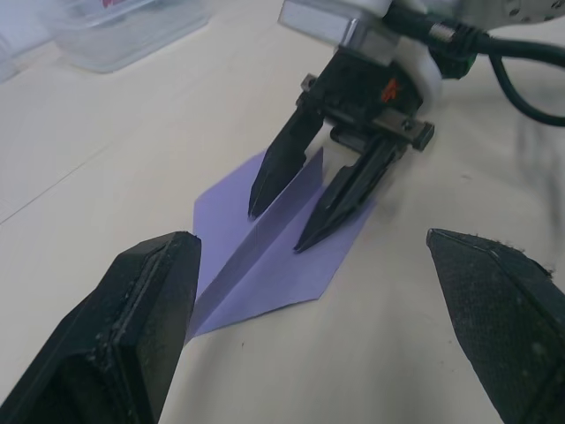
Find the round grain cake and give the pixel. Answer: not visible
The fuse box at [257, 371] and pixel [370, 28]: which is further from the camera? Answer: no fuse box in this image
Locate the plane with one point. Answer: [264, 282]
